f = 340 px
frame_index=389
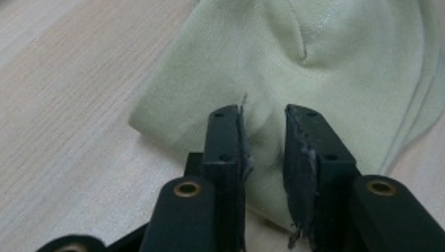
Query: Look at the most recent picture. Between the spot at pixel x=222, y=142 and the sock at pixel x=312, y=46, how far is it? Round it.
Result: 5 centimetres
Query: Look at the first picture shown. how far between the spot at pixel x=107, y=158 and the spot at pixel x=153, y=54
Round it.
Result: 4 centimetres
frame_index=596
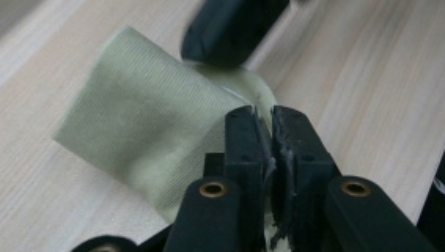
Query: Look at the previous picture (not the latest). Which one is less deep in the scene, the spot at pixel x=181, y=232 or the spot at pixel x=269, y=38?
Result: the spot at pixel x=181, y=232
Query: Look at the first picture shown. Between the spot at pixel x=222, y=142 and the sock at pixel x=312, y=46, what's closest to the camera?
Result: the spot at pixel x=222, y=142
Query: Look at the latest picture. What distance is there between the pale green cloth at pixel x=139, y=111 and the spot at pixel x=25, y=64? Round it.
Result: 11 centimetres
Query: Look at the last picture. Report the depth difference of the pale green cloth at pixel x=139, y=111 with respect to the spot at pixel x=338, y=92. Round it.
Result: -6 centimetres
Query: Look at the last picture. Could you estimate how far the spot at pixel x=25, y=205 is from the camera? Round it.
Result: 15 centimetres
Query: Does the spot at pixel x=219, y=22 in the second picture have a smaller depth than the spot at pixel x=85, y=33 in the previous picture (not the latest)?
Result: yes
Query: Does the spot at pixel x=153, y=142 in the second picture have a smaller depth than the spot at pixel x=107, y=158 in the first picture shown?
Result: yes
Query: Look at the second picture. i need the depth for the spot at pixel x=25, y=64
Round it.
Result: 17 centimetres
